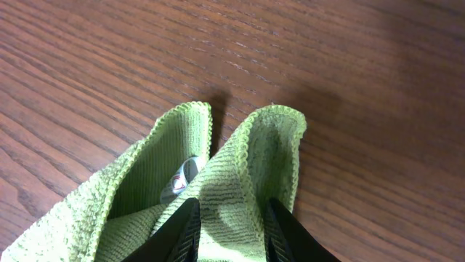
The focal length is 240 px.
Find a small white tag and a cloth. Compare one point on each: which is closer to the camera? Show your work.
Small white tag: at (192, 164), depth ≈ 13.2 cm
Cloth: at (256, 155), depth ≈ 10.6 cm
Depths: 10.6 < 13.2
Closer: cloth
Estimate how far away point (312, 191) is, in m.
0.135
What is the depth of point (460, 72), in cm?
12.7
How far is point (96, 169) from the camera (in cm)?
15.2
